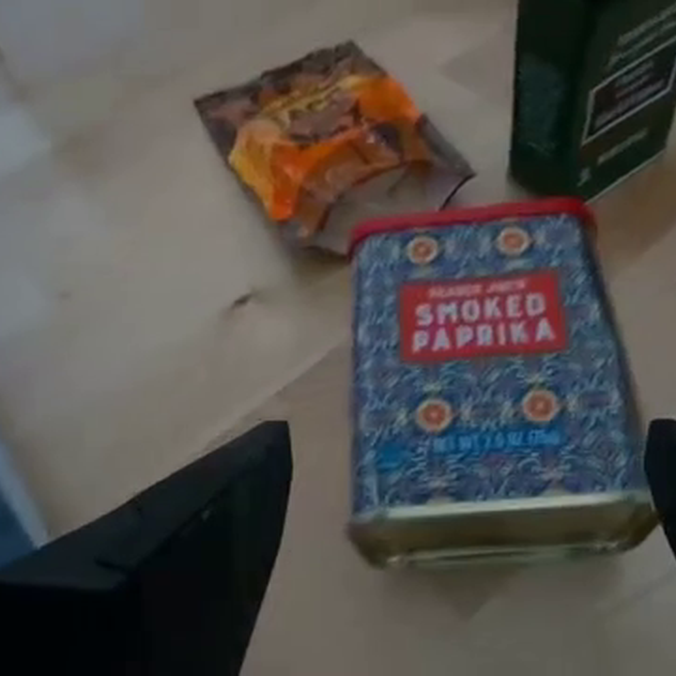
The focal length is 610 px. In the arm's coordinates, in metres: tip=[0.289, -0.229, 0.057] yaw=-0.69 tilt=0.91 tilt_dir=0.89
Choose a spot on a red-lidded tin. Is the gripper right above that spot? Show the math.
Red-lidded tin: at (500, 476)
Where the gripper would land: (467, 474)
Gap right in the picture ≈ 0.007 m
Gap up in the picture ≈ -0.001 m
Picture right, in the arm's axes = (cos(yaw), sin(yaw)) = (cos(-0.69), sin(-0.69)) = (0.771, -0.637)
Picture up, in the arm's axes = (-sin(yaw), cos(yaw)) = (0.637, 0.771)
Move = gap right × picture right + gap up × picture up = 0.007 × (0.771, -0.637) + (-0.001) × (0.637, 0.771) = (0.005, -0.005) m
Target = tip + move = (0.289, -0.229) + (0.005, -0.005) = (0.294, -0.234) m
Distance to move = √(0.005² + (-0.005)²) = 0.007 m
Lined up (within 0.02 m)? 0.007 < 0.02, so yes
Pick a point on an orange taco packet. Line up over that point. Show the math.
Orange taco packet: at (342, 158)
Where the gripper would land: (467, 474)
Gap right in the picture ≈ -0.036 m
Gap up in the picture ≈ 0.125 m
Picture right, in the arm's axes = (cos(yaw), sin(yaw)) = (cos(-0.69), sin(-0.69)) = (0.771, -0.637)
Picture up, in the arm's axes = (-sin(yaw), cos(yaw)) = (0.637, 0.771)
Move = gap right × picture right + gap up × picture up = -0.036 × (0.771, -0.637) + 0.125 × (0.637, 0.771) = (0.052, 0.119) m
Target = tip + move = (0.289, -0.229) + (0.052, 0.119) = (0.341, -0.110) m
Distance to move = √(0.052² + 0.119²) = 0.130 m
Lined up before the move (within 0.02 m)? 0.130 ≥ 0.02, so no
